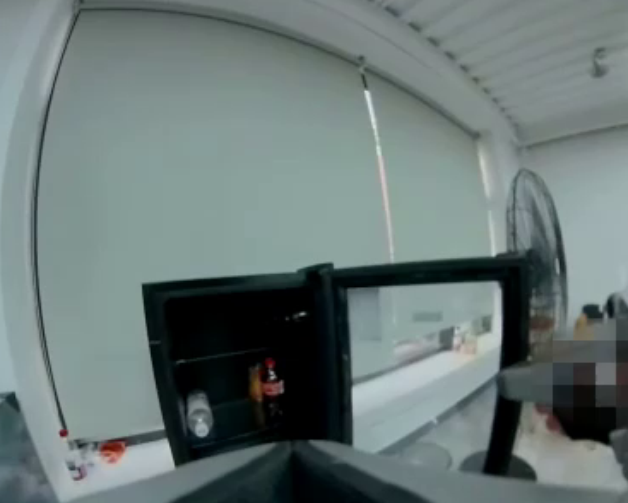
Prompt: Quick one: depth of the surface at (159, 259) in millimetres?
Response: 964 mm.

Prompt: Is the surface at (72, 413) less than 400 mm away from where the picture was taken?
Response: No.

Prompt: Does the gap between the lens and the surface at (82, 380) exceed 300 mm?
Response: Yes.

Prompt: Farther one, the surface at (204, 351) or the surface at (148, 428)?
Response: The surface at (148, 428).

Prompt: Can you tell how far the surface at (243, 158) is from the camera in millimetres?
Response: 1233 mm.

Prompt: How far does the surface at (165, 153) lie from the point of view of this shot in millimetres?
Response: 1038 mm.

